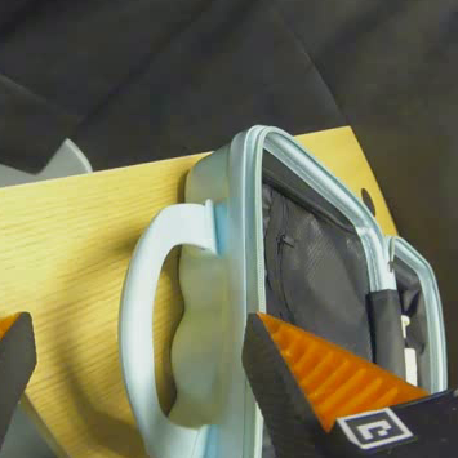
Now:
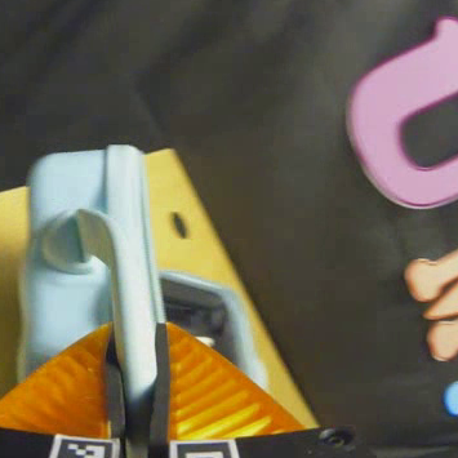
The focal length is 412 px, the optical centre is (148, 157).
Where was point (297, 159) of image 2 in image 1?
out of view
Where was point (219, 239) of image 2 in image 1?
[393, 219]
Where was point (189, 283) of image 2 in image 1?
[402, 255]
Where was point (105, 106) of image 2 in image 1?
[281, 81]
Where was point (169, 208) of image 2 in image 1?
[360, 184]
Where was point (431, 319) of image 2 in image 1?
out of view
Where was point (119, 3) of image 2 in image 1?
out of view
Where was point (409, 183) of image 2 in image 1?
out of view
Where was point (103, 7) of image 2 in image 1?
out of view
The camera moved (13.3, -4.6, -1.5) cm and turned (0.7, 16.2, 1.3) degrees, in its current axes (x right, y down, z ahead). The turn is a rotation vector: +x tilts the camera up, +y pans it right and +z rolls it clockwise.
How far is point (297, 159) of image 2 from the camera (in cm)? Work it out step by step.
Match in image 1: out of view, so can't triangulate
Depth by eye ≈ 70.0 cm
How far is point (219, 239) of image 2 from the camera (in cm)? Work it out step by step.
Match in image 1: (393, 219)
Lens distortion: too large to triangulate
Depth by eye ≈ 79.0 cm
